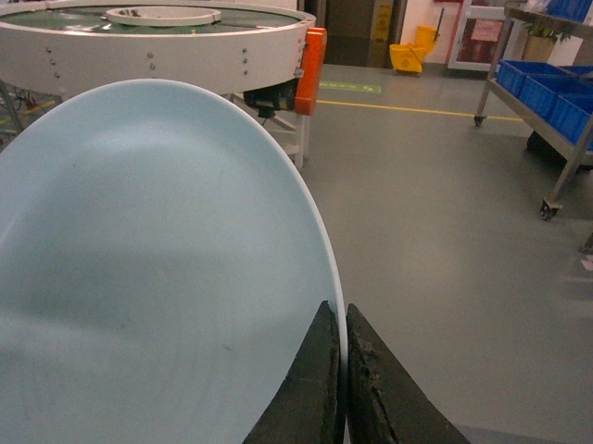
- The spot at x=182, y=176 — depth (m)? Reply in plain English.
- Measured from the camera, the spot at x=182, y=176 is 0.133 m away.
- The tray at x=157, y=259 is less than 0.09 m from camera, true?
- no
- How much is the distance from the spot at x=256, y=150 to the spot at x=294, y=380 (m)? Reply in plain English.
- In the real scene, the spot at x=256, y=150 and the spot at x=294, y=380 are separated by 0.075 m, point to point.
- For the log: distance between the tray at x=157, y=259 and the spot at x=172, y=400 (m)? Reply in plain English.
- The segment joining the tray at x=157, y=259 and the spot at x=172, y=400 has a length of 0.047 m.
- Give me the depth of the spot at x=172, y=400. (in m) Reply in plain English.
- In this image, the depth of the spot at x=172, y=400 is roughly 0.116 m.
- What depth would a depth sensor at the camera report for the spot at x=548, y=111 (m)? Reply in plain English.
- The spot at x=548, y=111 is at a depth of 2.155 m.
